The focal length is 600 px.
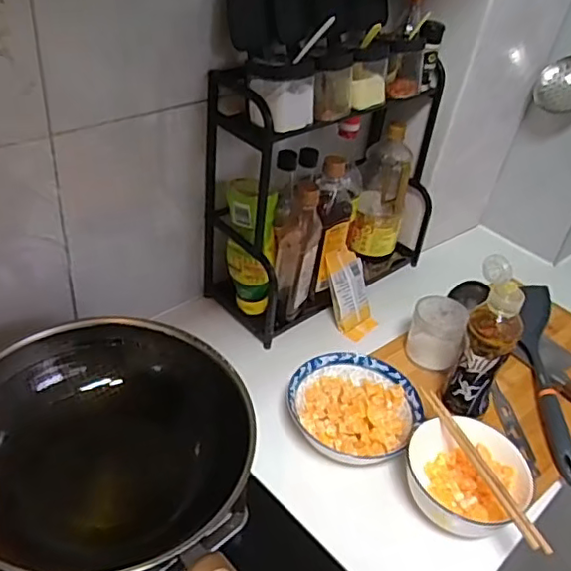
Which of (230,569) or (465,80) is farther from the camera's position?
(465,80)

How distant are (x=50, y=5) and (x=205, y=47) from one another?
0.694 feet

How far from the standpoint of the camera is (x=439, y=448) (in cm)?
79.1

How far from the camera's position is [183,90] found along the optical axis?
2.571 ft

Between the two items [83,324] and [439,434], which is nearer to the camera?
[83,324]

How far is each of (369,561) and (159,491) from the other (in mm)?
265

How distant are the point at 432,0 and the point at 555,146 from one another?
0.356m

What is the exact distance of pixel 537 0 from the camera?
0.960 meters

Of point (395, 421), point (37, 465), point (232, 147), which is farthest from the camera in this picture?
point (232, 147)

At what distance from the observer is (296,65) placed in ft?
2.439

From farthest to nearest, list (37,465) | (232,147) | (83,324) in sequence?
(232,147) > (83,324) > (37,465)

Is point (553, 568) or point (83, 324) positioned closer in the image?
point (83, 324)

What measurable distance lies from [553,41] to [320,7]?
0.456m

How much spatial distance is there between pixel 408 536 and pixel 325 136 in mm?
641

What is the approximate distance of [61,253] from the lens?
2.551 ft

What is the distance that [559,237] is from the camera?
117.2 cm

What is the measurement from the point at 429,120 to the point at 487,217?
350 mm

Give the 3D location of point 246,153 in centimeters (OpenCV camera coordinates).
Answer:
(-5.8, -19.6, 88.9)

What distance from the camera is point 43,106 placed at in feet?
2.166

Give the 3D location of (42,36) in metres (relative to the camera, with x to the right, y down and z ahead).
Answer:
(-0.253, -0.259, 0.623)

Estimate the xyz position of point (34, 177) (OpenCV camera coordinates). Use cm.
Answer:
(-29.1, -12.5, 69.6)

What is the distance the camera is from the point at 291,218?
35.50 inches

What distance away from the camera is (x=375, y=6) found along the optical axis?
909 millimetres
